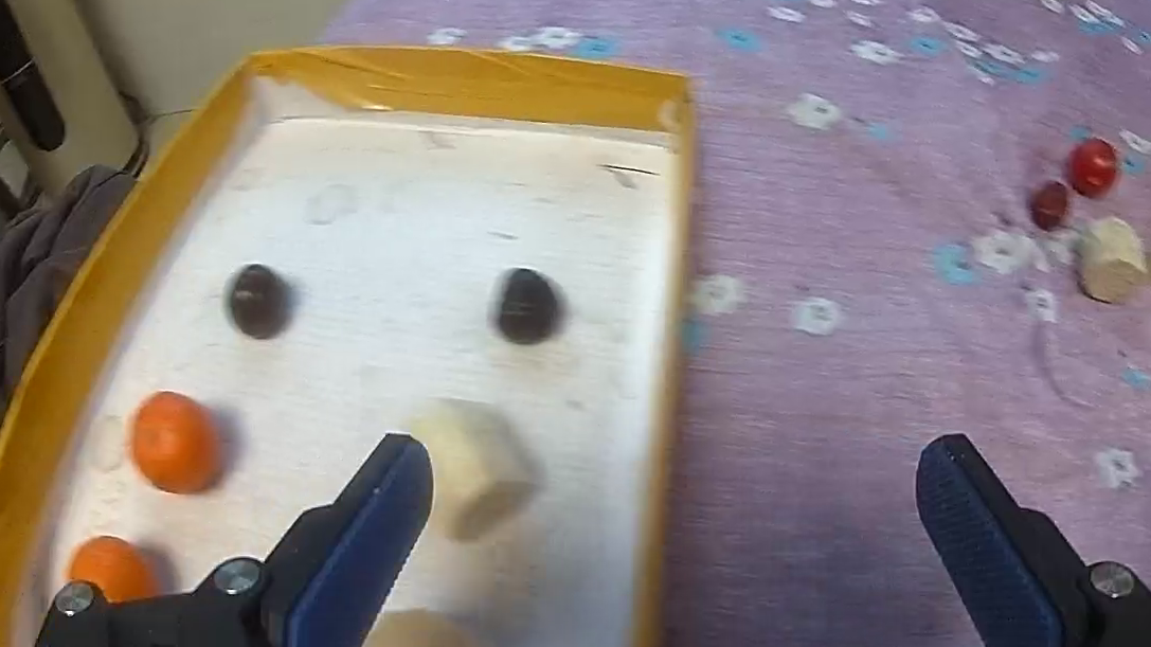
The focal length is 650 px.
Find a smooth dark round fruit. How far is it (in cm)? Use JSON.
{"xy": [532, 310], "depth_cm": 22.0}
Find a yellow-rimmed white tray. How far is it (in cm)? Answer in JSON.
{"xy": [391, 181], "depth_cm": 27.4}
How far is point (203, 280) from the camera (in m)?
0.229
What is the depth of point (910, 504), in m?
0.194
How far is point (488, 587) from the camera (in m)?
0.171
